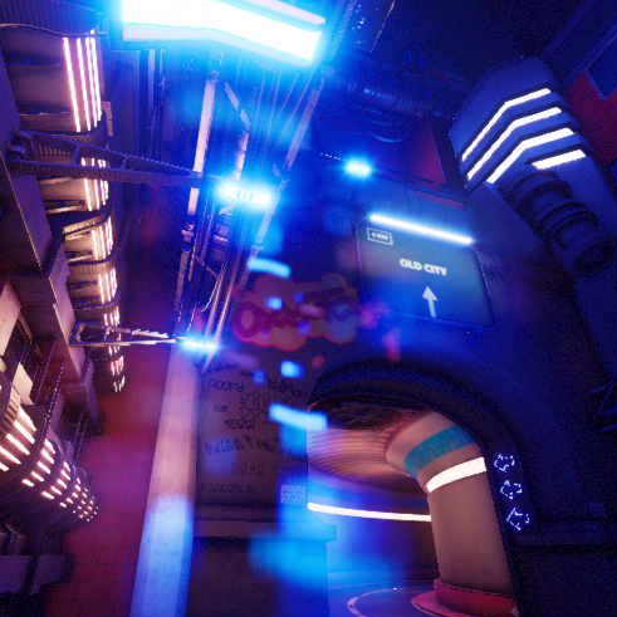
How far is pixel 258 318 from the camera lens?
17.2 metres

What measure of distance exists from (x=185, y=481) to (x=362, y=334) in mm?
10945

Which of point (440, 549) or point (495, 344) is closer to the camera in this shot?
point (495, 344)

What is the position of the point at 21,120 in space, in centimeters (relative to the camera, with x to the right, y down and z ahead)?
(-397, -259, 545)

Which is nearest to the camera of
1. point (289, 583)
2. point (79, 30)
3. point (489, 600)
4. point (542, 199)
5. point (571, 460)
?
point (79, 30)

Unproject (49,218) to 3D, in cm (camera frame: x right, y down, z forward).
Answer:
(-470, -163, 708)

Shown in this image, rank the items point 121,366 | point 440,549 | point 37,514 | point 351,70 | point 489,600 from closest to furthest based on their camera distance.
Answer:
point 37,514, point 121,366, point 489,600, point 440,549, point 351,70

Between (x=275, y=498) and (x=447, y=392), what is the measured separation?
12386 millimetres

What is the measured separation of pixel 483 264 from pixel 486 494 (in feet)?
44.9

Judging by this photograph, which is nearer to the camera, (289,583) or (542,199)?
(289,583)

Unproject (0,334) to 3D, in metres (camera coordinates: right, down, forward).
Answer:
(-4.87, 0.42, 6.01)

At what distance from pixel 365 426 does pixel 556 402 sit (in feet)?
38.6

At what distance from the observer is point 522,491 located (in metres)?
21.3

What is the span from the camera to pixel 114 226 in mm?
12058

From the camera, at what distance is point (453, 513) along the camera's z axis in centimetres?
2763

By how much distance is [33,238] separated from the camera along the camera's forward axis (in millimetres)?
5746

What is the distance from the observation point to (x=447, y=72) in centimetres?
5242

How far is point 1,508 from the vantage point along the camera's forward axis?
691cm

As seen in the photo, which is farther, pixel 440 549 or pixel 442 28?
pixel 442 28

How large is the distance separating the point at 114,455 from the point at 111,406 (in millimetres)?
1917

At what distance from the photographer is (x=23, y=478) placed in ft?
16.9

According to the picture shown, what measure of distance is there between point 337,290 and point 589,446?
14476 mm

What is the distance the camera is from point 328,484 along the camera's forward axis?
155 feet
